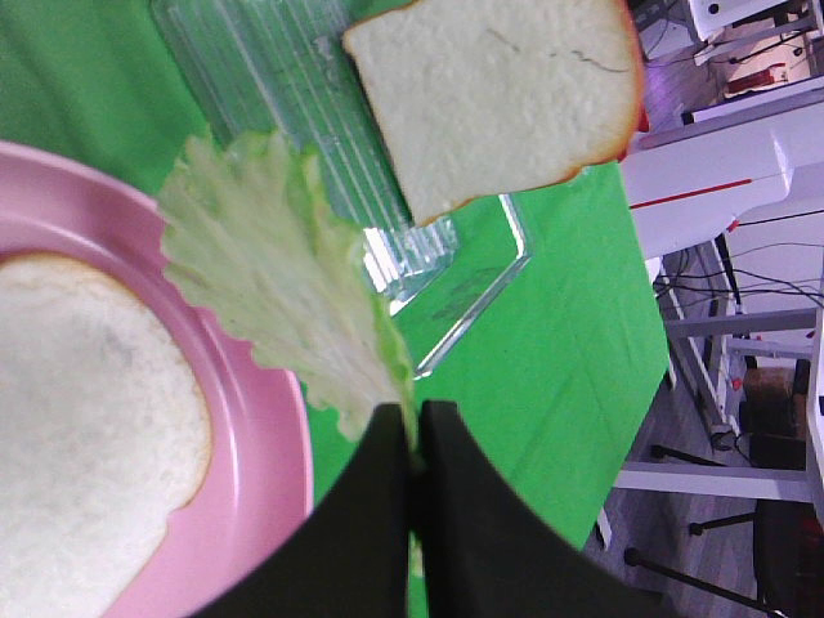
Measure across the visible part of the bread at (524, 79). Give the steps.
Physical span ≈ 13.0 cm
Endpoints: (379, 124), (637, 45)
Span in pixels = sqrt((637 - 379)^2 + (124 - 45)^2) = 270 px
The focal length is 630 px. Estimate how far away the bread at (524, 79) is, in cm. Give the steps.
Distance = focal length * physical span / span in pixels = 630 * 13.0 / 270 = 30.3 cm
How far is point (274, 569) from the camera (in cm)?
6.8
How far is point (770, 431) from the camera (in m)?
3.34
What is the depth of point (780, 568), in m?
2.00
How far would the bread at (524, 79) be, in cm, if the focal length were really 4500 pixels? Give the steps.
Distance = focal length * physical span / span in pixels = 4500 * 13.0 / 270 = 216.7 cm
